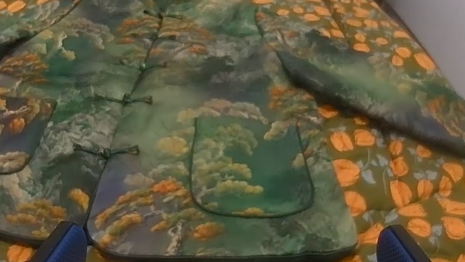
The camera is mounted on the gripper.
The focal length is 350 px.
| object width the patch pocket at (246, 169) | 143 mm |
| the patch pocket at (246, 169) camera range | 403 mm |
